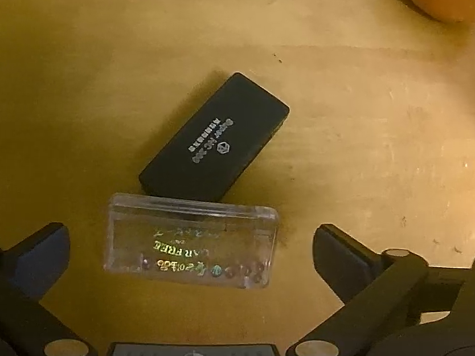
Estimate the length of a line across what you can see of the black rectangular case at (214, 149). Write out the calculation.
Physical span ≈ 3.2 cm
Edges: (186, 122), (241, 174)
Span in pixels = √((241 - 186)² + (174 - 122)²) = 76 px
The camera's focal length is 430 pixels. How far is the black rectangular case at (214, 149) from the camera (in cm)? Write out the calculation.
Depth = focal length × physical span / span in pixels = 430 × 3.2 / 76 = 18.1 cm
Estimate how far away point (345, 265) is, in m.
0.113
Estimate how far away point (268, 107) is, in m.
0.189
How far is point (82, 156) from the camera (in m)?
0.195
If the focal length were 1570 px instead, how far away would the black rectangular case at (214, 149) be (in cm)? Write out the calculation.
Depth = focal length × physical span / span in pixels = 1570 × 3.2 / 76 = 66.1 cm
